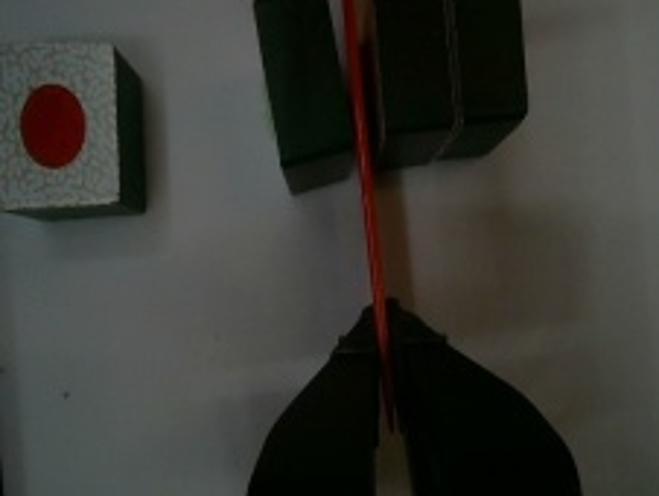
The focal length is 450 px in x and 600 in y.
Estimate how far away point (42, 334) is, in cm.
14.9
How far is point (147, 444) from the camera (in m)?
0.153
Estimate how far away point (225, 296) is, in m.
0.151
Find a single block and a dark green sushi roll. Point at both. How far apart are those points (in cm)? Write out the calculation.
Single block: pixel (293, 86), depth ≈ 11.7 cm
Dark green sushi roll: pixel (488, 51), depth ≈ 11.9 cm
Difference across the image ≈ 5.2 cm
Depth difference = 11.9 - 11.7 = 0.2 cm
Total distance = √(difference across the image² + depth difference²) = √(5.2² + 0.2²) = 5.2 cm
